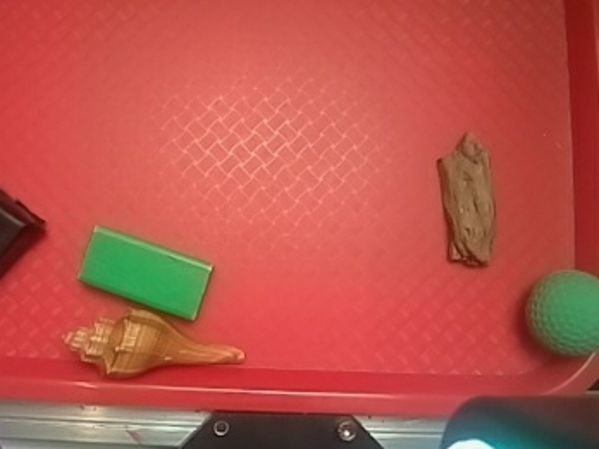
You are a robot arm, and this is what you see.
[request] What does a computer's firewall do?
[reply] Filters network traffic
[request] Give the depth of point (343, 377) relative to the camera. (Unit: millimetres) Answer in a sentence.
[reply] Along the camera's viewing axis, point (343, 377) is 289 millimeters out.
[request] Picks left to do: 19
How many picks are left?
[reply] There are 19 picks left.
[request] Can you tell how far the ball @ (572, 312) is from the camera, in millimetres? Answer in a sentence.
[reply] The camera's distance to the ball @ (572, 312) comes out to 287 millimeters.
[request] Depth to the spot @ (469, 202), please. (Unit: millimetres) Answer in a sentence.
[reply] The spot @ (469, 202) is at a depth of 310 millimeters.
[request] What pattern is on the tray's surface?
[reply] The tray has a raised basket-weave pattern.
[request] how far is the spot @ (469, 202) from point (123, 133) in real life
(Unit: millimetres) Answer in a sentence.
[reply] The segment joining point (123, 133) and the spot @ (469, 202) has a length of 184 millimeters.
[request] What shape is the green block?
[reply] The green block is rectangular.
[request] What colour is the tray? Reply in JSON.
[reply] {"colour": "red"}
